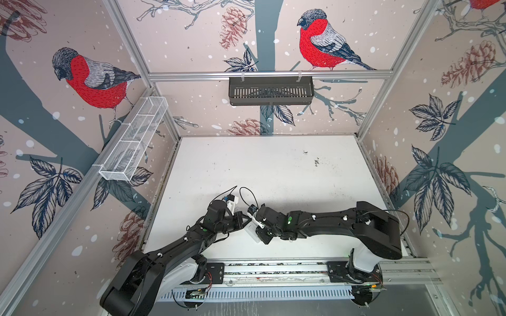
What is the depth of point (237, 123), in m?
1.24
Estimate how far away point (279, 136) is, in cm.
128.4
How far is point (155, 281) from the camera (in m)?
0.42
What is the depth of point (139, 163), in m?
0.73
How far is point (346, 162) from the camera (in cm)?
110.1
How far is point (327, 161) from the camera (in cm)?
110.8
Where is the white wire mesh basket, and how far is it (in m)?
(122, 161), 0.729 m
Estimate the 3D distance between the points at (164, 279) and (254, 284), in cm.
35.9
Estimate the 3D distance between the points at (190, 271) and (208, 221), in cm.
15.9
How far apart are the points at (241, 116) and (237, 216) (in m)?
0.65
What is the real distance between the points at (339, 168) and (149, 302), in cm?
98.4
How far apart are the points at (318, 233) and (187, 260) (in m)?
0.42
